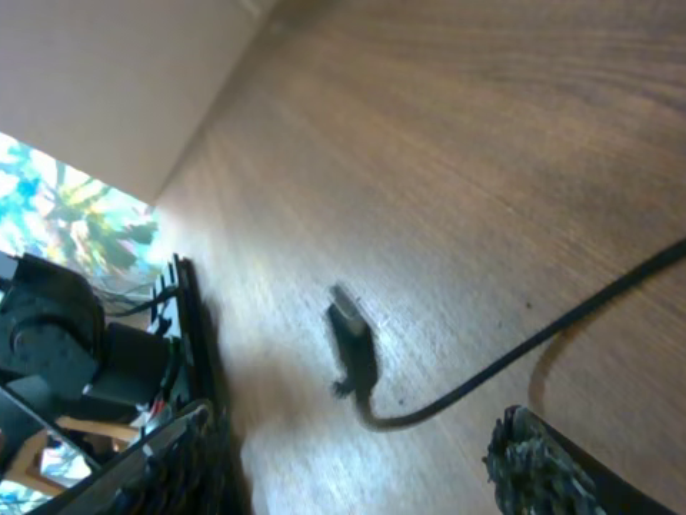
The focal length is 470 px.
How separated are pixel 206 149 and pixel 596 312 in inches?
26.95

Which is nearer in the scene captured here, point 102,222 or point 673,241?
point 673,241

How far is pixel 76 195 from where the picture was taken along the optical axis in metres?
2.33

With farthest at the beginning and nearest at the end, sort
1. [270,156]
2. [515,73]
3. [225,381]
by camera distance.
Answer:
[270,156], [225,381], [515,73]

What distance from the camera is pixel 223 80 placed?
0.84 metres

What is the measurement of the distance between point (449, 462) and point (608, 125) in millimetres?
175

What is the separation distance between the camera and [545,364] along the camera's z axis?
0.19 meters

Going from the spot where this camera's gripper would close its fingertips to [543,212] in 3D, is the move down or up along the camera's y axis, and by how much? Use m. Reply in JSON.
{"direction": "up", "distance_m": 0.057}

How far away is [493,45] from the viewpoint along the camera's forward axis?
1.003 ft

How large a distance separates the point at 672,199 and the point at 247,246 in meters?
0.38

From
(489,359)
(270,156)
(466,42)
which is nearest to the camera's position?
(489,359)

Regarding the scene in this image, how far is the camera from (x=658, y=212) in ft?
0.59

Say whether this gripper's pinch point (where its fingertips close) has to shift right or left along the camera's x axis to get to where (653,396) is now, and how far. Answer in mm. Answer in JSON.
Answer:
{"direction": "right", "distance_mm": 106}

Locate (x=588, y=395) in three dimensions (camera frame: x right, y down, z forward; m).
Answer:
(0.095, 0.053, 0.174)

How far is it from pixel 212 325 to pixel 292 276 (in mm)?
133

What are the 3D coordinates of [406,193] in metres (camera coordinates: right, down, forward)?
(0.043, -0.043, 0.313)

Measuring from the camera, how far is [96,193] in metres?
2.36

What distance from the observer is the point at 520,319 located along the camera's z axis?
0.686 ft

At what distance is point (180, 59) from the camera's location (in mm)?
807

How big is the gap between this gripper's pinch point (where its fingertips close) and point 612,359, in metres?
0.13

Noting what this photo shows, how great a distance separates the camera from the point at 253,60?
76.6cm

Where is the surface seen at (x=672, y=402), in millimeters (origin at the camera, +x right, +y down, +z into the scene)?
(113, 50, 153)

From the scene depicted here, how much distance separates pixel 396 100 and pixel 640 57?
0.614ft

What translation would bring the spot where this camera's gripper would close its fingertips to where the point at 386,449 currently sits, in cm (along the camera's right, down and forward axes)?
(1.9, 6.5, 14.4)

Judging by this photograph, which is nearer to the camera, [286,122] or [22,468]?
[286,122]

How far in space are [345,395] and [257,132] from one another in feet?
1.36

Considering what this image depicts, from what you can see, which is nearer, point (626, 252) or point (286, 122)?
point (626, 252)
